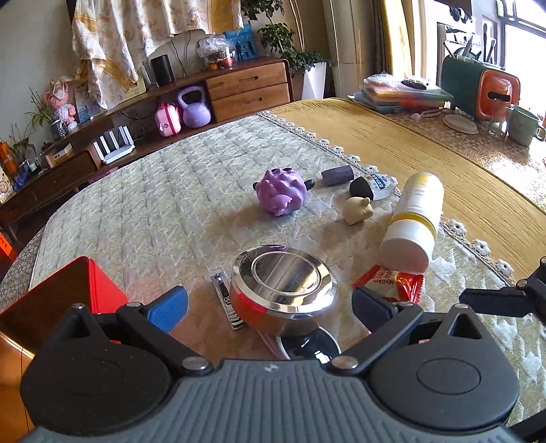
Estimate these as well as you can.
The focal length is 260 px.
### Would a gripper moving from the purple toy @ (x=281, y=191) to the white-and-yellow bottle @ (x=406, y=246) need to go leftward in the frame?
no

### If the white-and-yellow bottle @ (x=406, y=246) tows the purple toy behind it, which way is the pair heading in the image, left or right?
right

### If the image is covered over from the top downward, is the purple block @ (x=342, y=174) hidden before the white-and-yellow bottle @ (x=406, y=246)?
yes

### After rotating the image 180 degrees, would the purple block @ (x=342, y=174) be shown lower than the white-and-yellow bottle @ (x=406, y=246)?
yes

